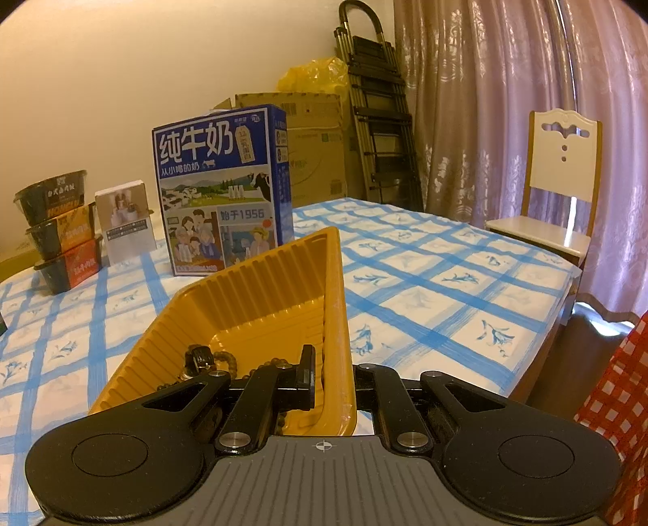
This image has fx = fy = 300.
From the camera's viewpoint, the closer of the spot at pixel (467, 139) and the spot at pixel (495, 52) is the spot at pixel (495, 52).
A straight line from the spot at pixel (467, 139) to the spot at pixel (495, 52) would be 0.5 m long.
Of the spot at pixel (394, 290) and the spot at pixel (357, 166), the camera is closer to the spot at pixel (394, 290).
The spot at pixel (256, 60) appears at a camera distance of 1.2 m.
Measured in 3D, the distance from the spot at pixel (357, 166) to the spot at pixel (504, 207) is 0.8 m.
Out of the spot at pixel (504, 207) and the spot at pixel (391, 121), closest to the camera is the spot at pixel (504, 207).
